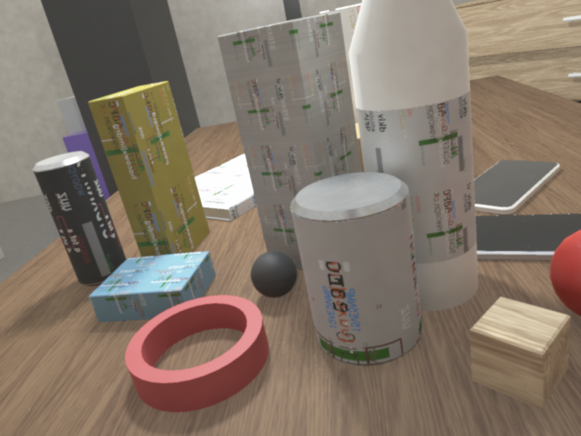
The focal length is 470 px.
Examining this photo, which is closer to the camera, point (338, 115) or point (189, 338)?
point (189, 338)

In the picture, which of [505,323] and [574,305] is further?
[574,305]

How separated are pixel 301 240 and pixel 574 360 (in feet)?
0.573

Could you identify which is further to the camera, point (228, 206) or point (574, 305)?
point (228, 206)

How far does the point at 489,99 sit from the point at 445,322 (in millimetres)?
762

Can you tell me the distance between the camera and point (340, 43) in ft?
1.303

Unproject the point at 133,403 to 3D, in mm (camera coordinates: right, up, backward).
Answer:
(-104, -124, -311)

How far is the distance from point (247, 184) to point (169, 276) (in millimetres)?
275

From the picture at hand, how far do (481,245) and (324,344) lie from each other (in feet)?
0.584

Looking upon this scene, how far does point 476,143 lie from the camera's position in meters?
0.700

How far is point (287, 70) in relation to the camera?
357mm

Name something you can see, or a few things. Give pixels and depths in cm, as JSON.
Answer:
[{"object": "can", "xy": [80, 216], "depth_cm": 46.0}, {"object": "ball", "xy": [274, 274], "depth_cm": 37.9}, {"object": "cube", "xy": [520, 350], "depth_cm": 24.1}]

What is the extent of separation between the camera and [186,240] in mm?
512

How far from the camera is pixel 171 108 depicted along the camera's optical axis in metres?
0.504

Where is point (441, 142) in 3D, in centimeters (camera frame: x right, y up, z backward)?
(9.6, 4.8, -29.6)

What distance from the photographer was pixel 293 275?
38.8cm

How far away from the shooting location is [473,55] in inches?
56.48

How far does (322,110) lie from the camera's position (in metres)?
0.380
